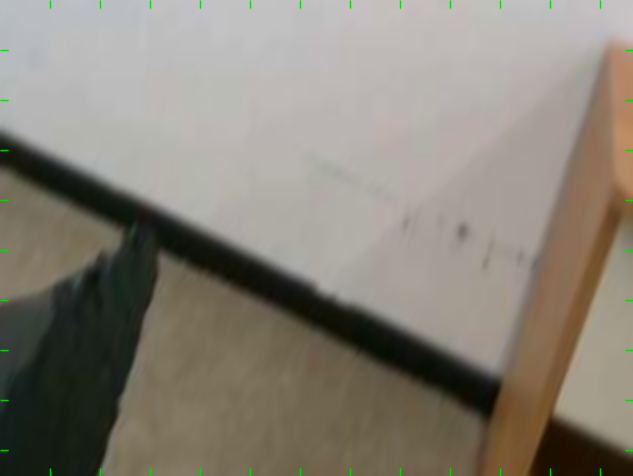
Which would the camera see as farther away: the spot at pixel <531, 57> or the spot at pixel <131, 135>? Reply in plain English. Depth comparison of the spot at pixel <531, 57> and the spot at pixel <131, 135>: the farther is the spot at pixel <131, 135>.
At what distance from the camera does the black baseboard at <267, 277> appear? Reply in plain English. The distance from the camera to the black baseboard at <267, 277> is 99.1 cm.
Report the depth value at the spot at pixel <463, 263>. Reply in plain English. The spot at pixel <463, 263> sits 86.9 cm from the camera.
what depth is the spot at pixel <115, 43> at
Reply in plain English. The spot at pixel <115, 43> is at a depth of 95.4 cm.
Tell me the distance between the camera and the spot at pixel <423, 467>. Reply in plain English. The distance from the camera to the spot at pixel <423, 467> is 84.1 cm.
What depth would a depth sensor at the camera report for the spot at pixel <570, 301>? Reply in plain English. Relative to the camera, the spot at pixel <570, 301> sits at a depth of 47.0 cm.
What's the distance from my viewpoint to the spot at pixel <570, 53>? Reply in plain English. The spot at pixel <570, 53> appears at a camera distance of 71.9 cm.
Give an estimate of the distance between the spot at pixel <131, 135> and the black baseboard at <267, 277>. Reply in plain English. The 3D distance between the spot at pixel <131, 135> and the black baseboard at <267, 277> comes to 25.6 cm.
